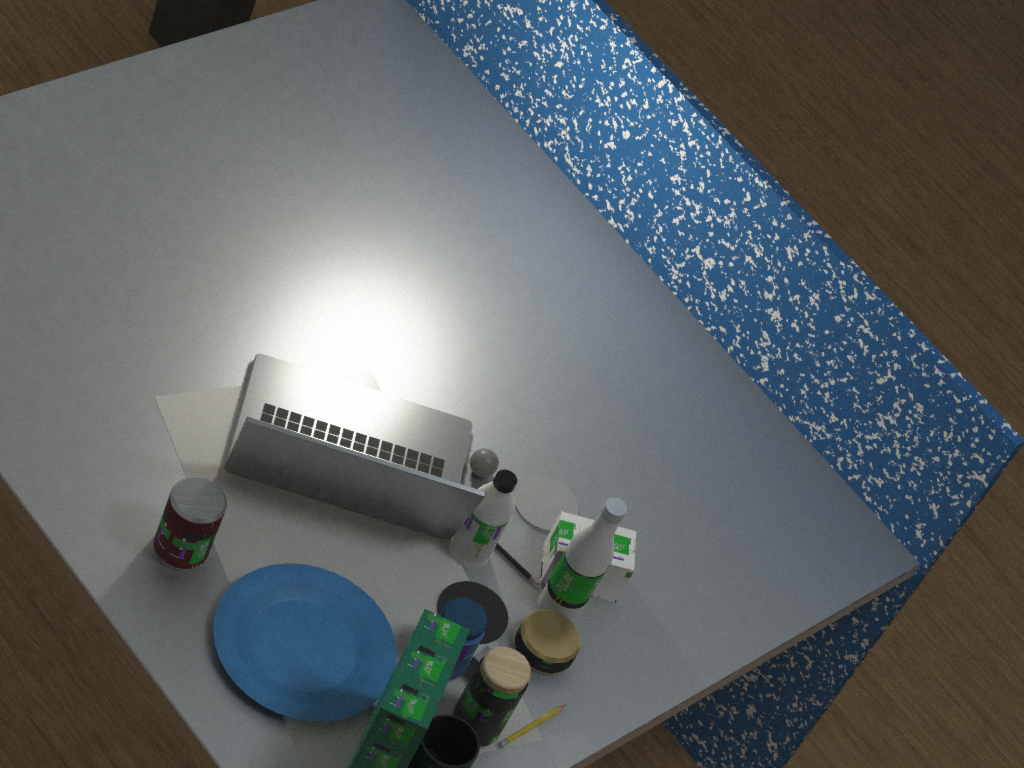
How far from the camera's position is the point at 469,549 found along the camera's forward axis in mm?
3434

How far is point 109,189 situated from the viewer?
370.5 centimetres

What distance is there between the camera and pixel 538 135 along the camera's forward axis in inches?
159.68

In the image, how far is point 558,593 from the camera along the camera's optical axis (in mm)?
3408

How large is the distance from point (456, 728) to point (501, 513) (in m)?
0.318

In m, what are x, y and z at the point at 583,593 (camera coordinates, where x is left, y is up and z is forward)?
(-0.095, -0.280, 3.397)

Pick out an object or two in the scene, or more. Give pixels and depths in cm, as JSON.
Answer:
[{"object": "box", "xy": [411, 694], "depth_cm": 302.2}, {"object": "can", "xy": [548, 641], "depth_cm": 338.0}]

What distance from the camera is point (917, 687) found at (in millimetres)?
4553

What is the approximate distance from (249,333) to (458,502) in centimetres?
46.9

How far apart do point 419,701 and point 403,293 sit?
899 mm

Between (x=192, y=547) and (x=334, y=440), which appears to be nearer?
(x=192, y=547)

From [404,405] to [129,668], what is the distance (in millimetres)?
770

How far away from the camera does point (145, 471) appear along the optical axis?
11.135ft

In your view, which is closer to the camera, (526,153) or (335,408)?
(335,408)

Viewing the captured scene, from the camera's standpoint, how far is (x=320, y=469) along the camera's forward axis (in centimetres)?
334.2

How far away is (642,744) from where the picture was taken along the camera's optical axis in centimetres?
427.8

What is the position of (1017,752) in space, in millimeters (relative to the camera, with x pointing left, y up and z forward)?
(-899, -656, 4530)

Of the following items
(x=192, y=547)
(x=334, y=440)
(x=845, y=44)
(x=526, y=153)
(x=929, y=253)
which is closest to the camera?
(x=192, y=547)
